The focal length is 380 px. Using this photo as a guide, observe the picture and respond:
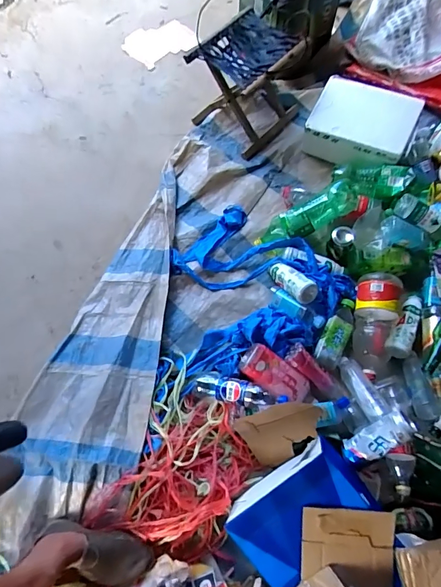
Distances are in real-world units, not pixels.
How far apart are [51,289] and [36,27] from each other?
5.411ft

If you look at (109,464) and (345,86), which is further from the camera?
(345,86)

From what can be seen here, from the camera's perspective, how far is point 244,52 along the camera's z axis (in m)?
1.330

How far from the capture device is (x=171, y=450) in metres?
0.988

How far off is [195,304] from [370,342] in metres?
0.531

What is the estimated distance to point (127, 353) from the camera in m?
1.089

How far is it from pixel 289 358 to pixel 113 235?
0.734m

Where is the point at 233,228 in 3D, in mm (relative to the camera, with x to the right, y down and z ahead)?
(44, -218, 1291)

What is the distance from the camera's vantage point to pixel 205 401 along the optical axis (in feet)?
3.482

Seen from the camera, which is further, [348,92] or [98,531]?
[348,92]

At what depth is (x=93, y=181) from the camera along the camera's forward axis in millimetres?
1481

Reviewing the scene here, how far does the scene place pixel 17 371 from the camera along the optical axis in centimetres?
113.6

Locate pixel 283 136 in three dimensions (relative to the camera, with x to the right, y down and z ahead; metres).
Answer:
(0.245, -0.617, 1.496)

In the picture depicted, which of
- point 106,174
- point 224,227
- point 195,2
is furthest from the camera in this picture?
point 195,2

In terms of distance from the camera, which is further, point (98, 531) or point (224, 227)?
point (224, 227)

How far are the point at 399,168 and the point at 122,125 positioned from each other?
107.8cm

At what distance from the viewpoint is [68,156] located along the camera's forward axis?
1.556 metres

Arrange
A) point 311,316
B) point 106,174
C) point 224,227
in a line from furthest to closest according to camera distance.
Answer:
point 106,174 > point 224,227 > point 311,316

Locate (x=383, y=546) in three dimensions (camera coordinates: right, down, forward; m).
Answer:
(0.363, 0.565, 0.852)

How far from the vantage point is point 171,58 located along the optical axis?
176.5 cm

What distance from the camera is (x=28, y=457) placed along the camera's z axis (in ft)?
3.331

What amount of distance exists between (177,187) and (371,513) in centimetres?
114.2

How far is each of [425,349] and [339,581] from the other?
602 mm
